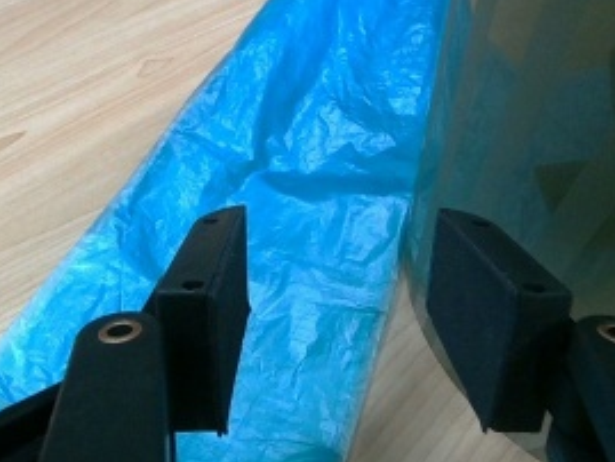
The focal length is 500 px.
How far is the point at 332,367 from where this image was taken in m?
0.175

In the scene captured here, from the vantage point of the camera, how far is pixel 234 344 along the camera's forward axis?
92mm

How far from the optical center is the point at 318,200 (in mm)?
214

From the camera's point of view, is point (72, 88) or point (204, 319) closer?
point (204, 319)

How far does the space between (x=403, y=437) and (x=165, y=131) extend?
16.0cm

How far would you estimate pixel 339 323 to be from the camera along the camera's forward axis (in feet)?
0.602

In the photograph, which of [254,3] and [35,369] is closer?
[35,369]

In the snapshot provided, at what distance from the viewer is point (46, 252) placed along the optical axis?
19.7 centimetres

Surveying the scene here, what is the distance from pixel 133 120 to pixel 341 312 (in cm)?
14.0

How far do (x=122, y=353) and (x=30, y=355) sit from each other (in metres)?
0.124

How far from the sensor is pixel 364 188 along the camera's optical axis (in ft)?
0.717

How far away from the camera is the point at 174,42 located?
0.275m

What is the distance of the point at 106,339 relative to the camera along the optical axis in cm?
6.9

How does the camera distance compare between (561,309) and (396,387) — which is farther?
(396,387)

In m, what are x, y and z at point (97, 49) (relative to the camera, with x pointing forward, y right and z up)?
(0.270, -0.116, 0.100)

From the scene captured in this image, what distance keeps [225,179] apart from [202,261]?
135mm

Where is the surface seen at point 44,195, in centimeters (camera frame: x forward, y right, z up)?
(21.3, -11.5, 1.5)

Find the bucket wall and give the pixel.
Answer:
[613, 131]
